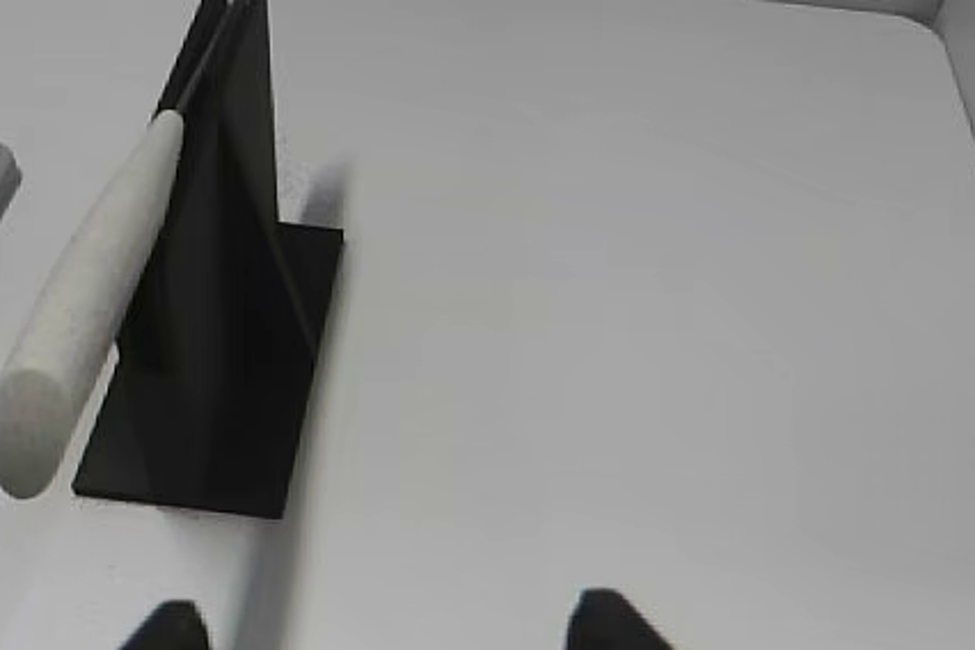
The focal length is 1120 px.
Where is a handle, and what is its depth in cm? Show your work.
Pixel: (58, 360)
Endpoints: (45, 283), (123, 316)
Size in pixels = sqrt((123 - 45)^2 + (316 - 283)^2) = 85 px
Physical size ≈ 2.0 cm
Distance = focal length * physical size / size in pixels = 1120 * 2.0 / 85 = 26.4 cm
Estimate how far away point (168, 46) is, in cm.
58.7
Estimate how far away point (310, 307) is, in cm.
47.8
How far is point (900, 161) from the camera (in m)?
0.560
